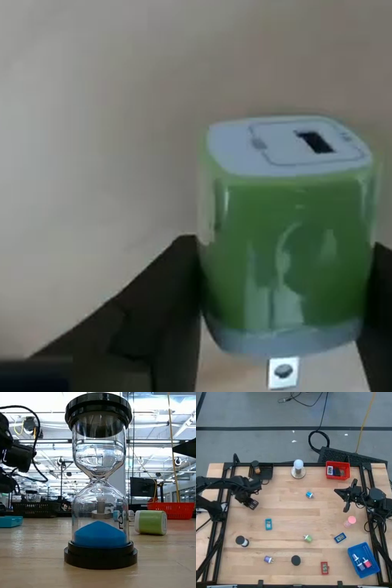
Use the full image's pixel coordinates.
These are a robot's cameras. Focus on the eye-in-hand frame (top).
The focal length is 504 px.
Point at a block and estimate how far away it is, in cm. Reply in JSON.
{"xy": [285, 231], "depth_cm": 7.7}
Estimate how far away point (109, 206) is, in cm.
10.7
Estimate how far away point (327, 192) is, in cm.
7.6
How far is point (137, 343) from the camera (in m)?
0.062
